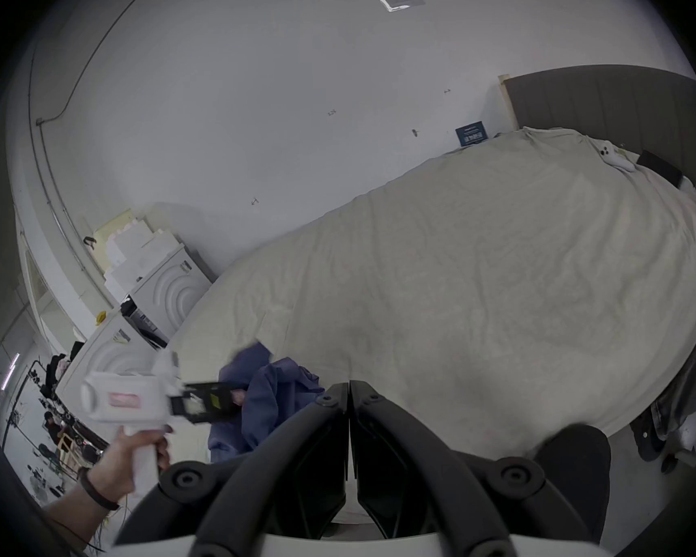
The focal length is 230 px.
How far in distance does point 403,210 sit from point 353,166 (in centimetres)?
63.7

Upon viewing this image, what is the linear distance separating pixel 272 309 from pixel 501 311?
1.733 ft

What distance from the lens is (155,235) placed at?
1.177 meters

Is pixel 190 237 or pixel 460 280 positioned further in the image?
pixel 190 237

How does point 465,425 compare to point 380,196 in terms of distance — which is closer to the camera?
point 465,425

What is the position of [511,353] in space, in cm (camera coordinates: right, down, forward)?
(19.3, 8.7, 21.9)

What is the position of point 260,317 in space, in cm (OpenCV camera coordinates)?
(-23.9, 10.6, 59.3)

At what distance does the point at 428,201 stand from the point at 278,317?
0.534 meters

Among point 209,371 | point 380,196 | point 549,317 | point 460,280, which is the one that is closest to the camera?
point 549,317

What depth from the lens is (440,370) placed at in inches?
10.11

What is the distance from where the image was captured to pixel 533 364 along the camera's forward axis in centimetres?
19.3

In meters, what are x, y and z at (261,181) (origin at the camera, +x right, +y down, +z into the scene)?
(-0.506, -0.565, 1.218)

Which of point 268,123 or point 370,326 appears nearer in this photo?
point 370,326

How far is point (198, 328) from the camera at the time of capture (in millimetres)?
797

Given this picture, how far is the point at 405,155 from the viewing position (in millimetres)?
1108

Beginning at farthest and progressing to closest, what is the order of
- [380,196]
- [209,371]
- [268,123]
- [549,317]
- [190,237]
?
[190,237]
[268,123]
[380,196]
[209,371]
[549,317]

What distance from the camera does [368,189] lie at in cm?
122.4

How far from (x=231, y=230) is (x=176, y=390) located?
1383 millimetres

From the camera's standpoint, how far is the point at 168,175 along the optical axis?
45.73 inches

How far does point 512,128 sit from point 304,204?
1330 millimetres

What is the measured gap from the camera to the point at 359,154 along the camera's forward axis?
1.122 meters

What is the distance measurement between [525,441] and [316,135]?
1350 millimetres

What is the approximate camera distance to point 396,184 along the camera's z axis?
94.0 cm
